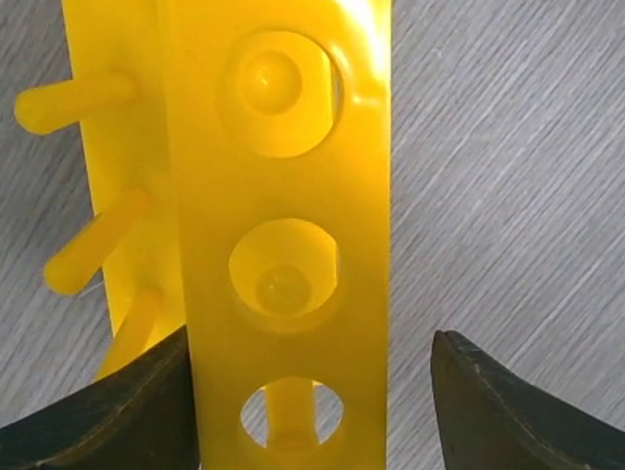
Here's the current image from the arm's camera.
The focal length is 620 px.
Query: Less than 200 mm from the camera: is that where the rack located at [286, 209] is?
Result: yes
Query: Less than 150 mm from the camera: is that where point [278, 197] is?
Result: yes
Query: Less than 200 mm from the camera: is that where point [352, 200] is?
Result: yes
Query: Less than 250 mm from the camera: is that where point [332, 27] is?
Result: yes
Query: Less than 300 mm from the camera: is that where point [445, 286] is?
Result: yes
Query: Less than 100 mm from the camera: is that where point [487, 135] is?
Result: no
